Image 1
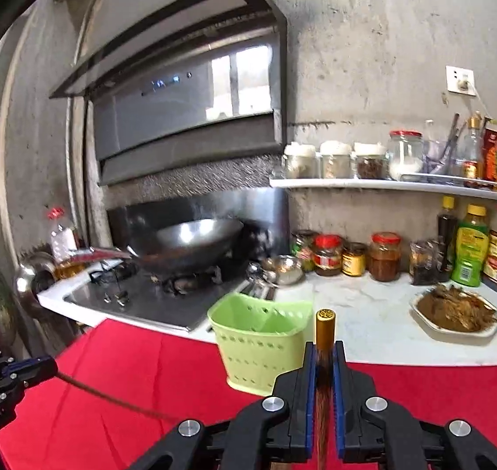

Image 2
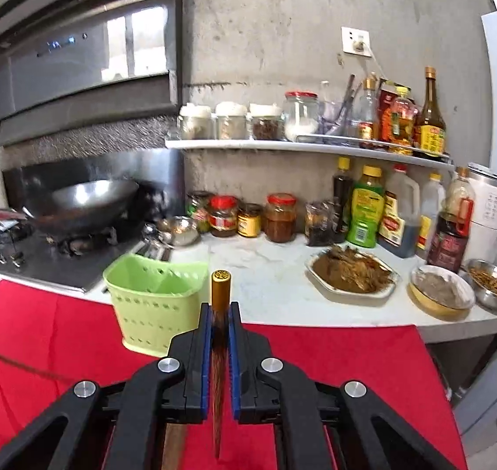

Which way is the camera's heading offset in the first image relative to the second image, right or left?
Left.
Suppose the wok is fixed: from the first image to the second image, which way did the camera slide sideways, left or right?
Right.
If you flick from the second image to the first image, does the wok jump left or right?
Right.
